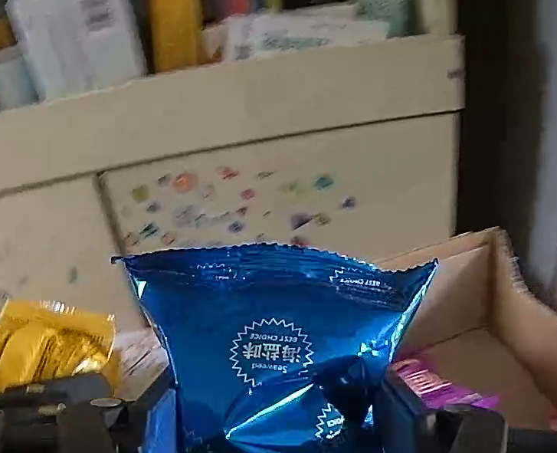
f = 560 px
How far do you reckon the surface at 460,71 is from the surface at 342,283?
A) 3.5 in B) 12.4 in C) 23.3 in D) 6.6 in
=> B)
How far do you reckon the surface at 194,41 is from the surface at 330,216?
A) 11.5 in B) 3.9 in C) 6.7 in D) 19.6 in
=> C)
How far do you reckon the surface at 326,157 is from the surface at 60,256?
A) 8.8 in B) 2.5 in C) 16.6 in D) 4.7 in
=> A)
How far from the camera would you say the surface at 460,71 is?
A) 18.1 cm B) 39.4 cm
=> B)
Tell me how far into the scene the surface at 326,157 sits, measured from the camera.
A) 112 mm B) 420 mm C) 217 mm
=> B)
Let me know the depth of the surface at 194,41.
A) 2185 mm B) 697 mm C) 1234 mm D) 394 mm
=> D)
